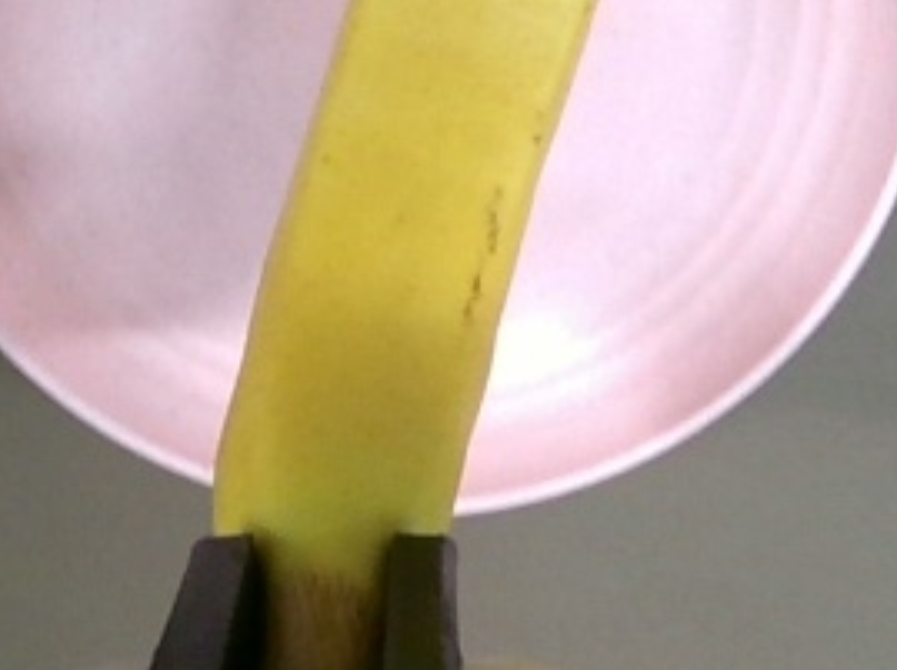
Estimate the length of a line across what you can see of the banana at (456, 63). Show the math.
Real size ~ 2.9 cm
Edge pixels: (341, 29), (565, 95)
Size in the image = sqrt((565 - 341)**2 + (95 - 29)**2) = 234 px
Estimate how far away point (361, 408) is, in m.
0.16
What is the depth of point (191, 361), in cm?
26.9
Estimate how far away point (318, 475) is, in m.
0.15
